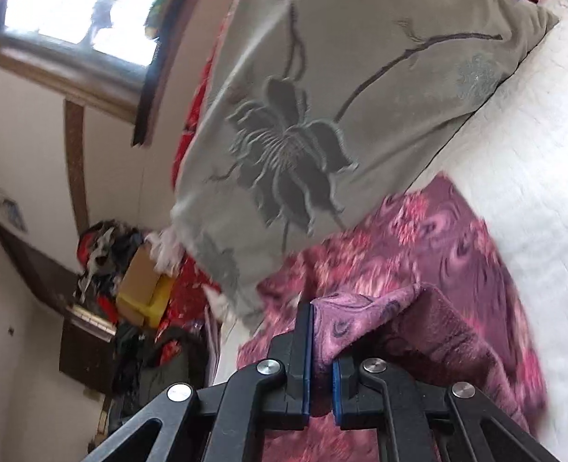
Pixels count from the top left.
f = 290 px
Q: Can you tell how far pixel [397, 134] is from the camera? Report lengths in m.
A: ~0.230 m.
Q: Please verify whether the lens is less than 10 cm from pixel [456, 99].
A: No.
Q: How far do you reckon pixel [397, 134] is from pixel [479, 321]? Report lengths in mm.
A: ~174 mm.
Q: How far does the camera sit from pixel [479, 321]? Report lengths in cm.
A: ~11.7 cm.
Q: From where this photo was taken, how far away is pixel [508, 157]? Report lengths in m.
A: ~0.152 m.
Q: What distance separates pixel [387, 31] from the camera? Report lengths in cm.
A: ~18.1 cm.
